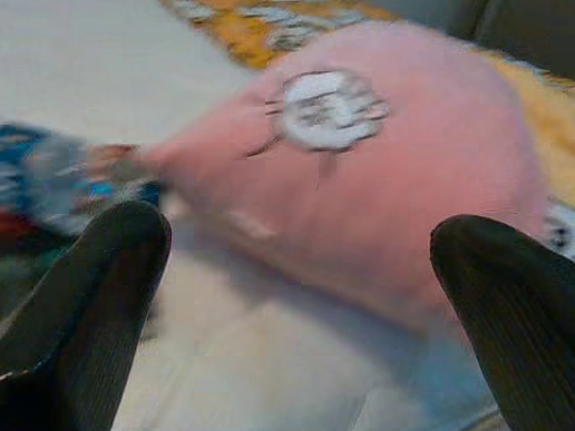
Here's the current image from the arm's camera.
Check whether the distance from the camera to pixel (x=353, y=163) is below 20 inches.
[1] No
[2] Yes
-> 2
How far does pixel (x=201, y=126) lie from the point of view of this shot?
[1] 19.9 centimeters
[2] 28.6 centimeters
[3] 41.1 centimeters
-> 2
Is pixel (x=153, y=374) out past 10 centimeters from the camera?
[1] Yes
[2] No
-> 1
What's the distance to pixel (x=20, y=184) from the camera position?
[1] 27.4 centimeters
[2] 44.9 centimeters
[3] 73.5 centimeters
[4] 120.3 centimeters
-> 1
